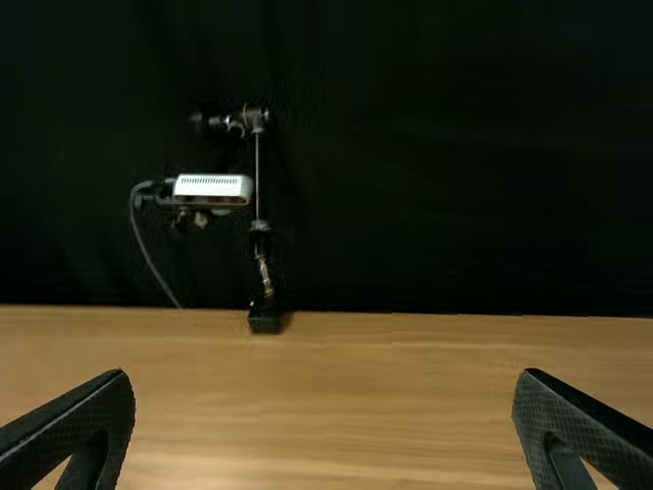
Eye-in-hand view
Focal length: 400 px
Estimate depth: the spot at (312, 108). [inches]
~22.3 inches

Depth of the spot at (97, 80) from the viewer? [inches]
~23.0 inches

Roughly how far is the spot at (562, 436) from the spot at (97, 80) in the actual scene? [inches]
~27.4 inches

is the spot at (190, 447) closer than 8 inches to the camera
Nope

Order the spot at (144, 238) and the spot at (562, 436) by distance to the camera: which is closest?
The spot at (562, 436)

